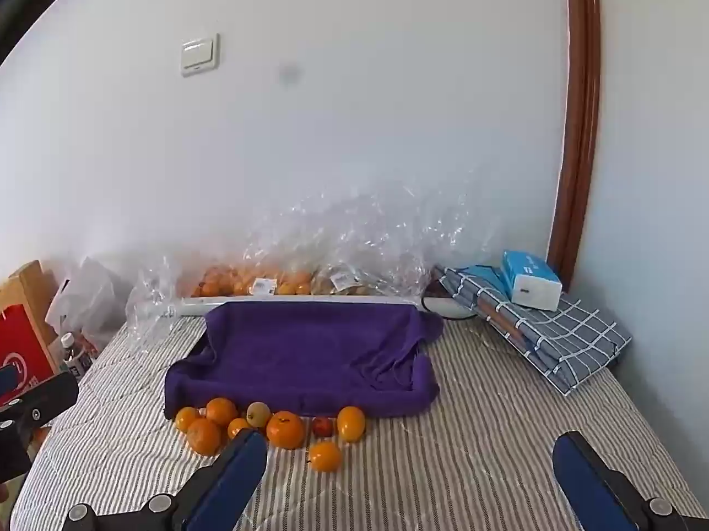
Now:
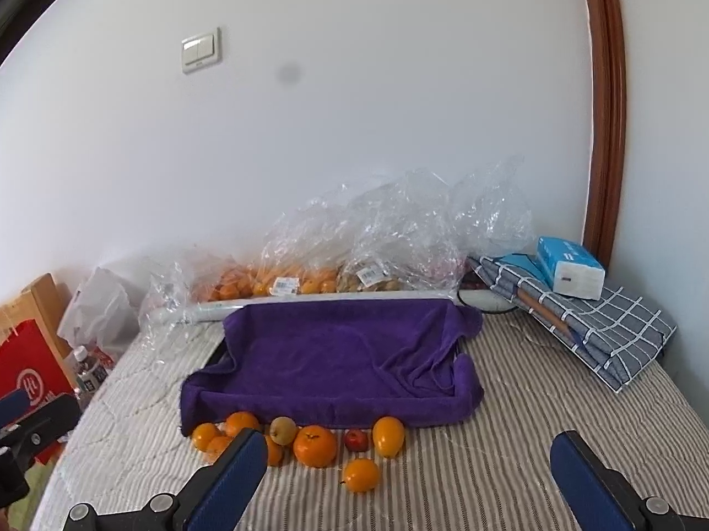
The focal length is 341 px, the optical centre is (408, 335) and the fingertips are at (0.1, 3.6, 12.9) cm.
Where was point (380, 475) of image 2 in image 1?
[342, 457]
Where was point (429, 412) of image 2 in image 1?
[389, 404]
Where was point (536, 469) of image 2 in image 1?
[484, 460]
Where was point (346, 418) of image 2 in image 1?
[314, 407]
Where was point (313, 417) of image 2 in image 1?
[285, 404]
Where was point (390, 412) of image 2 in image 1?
[353, 403]
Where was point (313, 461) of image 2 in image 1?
[283, 443]
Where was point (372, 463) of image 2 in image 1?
[335, 446]
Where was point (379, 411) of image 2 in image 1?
[343, 401]
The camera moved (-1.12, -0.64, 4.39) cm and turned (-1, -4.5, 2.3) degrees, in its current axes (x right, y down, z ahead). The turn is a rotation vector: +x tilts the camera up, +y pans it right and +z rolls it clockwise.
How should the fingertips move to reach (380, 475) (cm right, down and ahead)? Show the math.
Match in image 1: (342, 457)
Lens distortion: small
Corrected for the turn = (342, 457) rotated by (1, 4.5, -2.3) degrees = (374, 451)
Shift in y = 451 - 475 = -24 px
Pixels from centre = 451 - 335 = 116 px
Depth = (focal length * move down - pixels from centre * move ahead) / shift = (341 * (-0.64) - 116 * 4.39) / (-24) = (-218.24 - 509.24) / (-24) = -727.48 / (-24) = 30.3 cm
Right of the camera ~ -2.7 cm
Down from the camera ~ 13.4 cm
Offset = (right, down, depth) - fingertips = (-2.7, 13.4, 30.3) - (0.1, 3.6, 12.9) = (-2.8, 9.8, 17.4) cm
If I closed now, would that point be between the fingertips? no
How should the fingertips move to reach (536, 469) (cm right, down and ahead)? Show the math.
Match in image 1: (484, 460)
Lens distortion: too large to triangulate
Estimated depth ~ 30.2 cm
Right of the camera ~ 12.6 cm
Down from the camera ~ 13.4 cm
Offset = (right, down, depth) - fingertips = (12.6, 13.4, 30.2) - (0.1, 3.6, 12.9) = (12.5, 9.8, 17.3) cm
If I closed now, would that point be between the fingertips? no
